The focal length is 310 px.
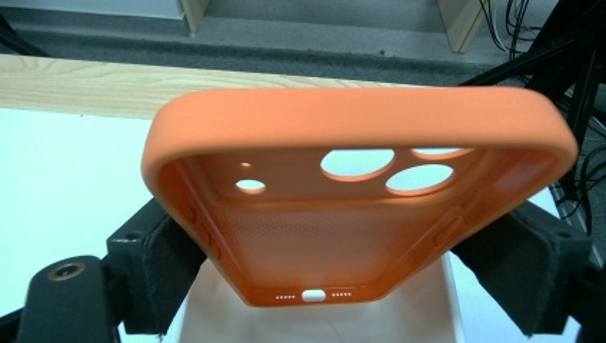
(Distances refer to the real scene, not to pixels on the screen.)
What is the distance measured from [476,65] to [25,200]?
153.6 centimetres

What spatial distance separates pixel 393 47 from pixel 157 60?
102.8 cm

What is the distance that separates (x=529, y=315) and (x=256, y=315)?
15.0 cm

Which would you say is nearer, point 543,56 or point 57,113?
point 57,113

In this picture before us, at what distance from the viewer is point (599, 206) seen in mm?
1004

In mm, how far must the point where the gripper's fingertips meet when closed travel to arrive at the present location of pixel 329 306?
108

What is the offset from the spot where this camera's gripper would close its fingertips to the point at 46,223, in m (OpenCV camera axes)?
(-0.192, 0.031, 0.108)

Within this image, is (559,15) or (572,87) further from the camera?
(572,87)

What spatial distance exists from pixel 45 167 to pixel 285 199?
265 millimetres

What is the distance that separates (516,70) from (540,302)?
1177 millimetres

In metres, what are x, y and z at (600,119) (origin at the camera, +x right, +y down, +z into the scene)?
(1.089, -0.189, 1.127)

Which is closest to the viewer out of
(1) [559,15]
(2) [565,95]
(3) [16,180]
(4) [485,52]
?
(3) [16,180]

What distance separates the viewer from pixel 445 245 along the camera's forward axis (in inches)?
3.33

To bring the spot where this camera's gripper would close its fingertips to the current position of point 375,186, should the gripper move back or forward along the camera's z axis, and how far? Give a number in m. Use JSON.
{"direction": "back", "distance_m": 0.042}

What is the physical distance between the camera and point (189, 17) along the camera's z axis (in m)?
1.337

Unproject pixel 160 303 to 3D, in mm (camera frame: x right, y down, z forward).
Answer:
(-32, 30, 70)

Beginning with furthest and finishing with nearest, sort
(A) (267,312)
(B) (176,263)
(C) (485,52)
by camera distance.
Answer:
(C) (485,52), (A) (267,312), (B) (176,263)

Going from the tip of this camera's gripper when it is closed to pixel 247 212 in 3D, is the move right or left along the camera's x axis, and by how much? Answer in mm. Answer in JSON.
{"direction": "left", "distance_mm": 22}

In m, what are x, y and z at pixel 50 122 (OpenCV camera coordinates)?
(-0.222, -0.043, 0.272)

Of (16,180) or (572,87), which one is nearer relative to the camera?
(16,180)

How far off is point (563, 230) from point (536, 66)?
3.884 feet

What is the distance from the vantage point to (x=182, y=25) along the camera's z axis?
1351 millimetres

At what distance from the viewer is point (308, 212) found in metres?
0.076

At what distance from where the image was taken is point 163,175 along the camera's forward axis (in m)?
0.052

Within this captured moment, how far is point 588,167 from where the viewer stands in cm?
105.8

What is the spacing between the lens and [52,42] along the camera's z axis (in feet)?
4.448

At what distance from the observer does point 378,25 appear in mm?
1465
